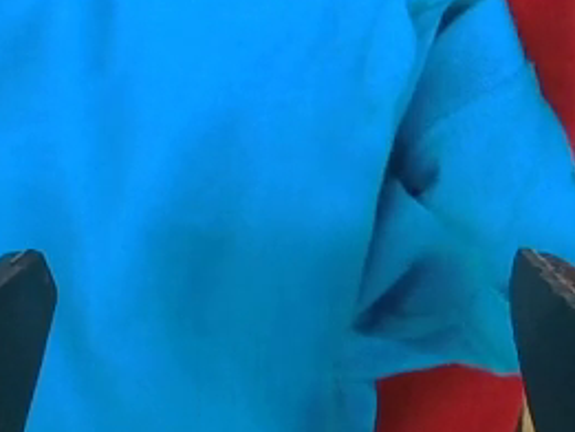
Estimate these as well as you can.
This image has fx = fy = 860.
does the camera sit more than 0.5 meters from the blue t-shirt located at (1,120)
No.
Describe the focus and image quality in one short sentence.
The image is soft and slightly blurry, with little fine detail visible.
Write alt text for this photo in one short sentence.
A close-up of folded blue fabric on a red surface, seen between two dark gripper fingers.
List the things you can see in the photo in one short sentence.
A crumpled blue cloth, a red surface beneath it, and two dark gripper fingers at the edges.
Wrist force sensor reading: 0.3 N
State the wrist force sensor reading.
0.3 N
